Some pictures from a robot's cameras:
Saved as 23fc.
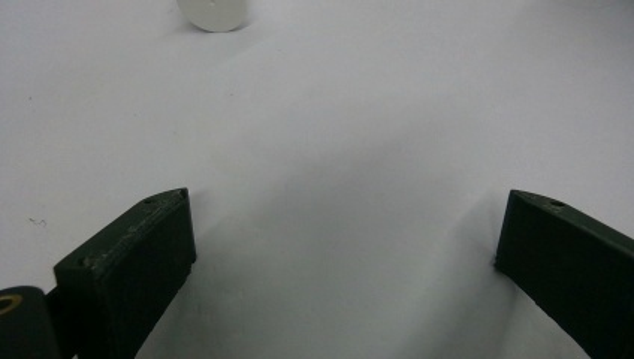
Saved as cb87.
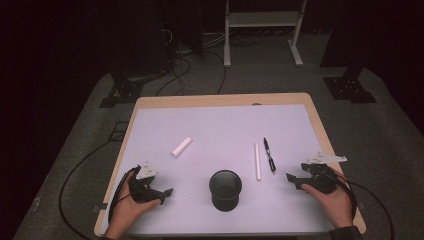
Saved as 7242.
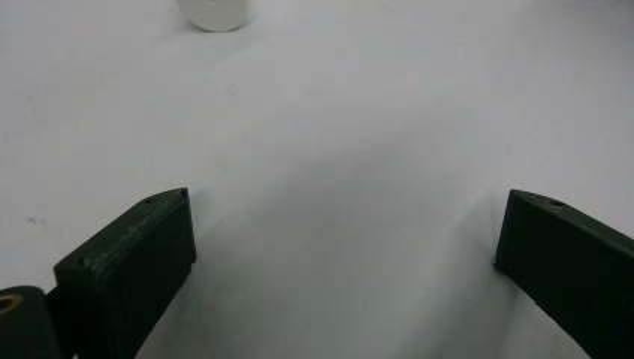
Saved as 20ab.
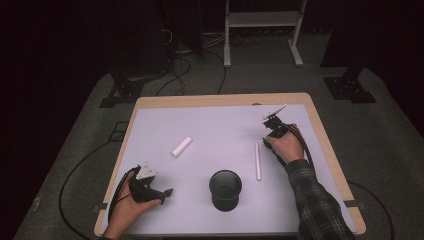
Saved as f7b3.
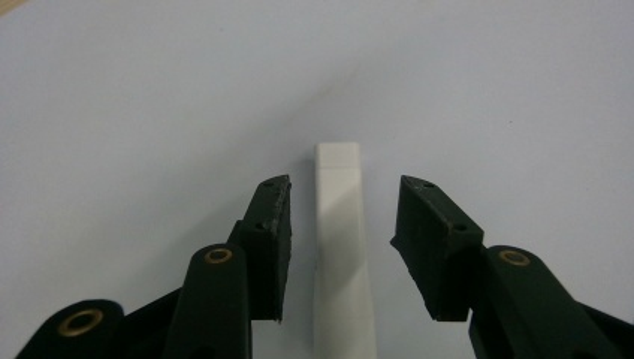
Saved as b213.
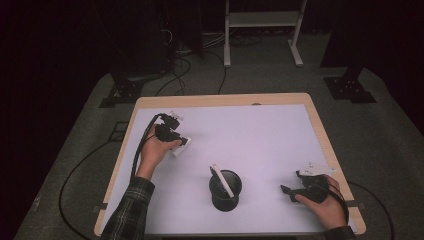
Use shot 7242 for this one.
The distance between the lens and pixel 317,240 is 10 cm.
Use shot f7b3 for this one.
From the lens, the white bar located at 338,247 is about 13 cm away.
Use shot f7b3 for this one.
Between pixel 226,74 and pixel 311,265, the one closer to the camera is pixel 311,265.
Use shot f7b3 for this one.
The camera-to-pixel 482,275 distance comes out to 7 cm.
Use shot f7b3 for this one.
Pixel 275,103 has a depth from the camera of 18 cm.
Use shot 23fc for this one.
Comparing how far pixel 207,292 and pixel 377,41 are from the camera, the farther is pixel 377,41.
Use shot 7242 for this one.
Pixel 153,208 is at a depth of 7 cm.
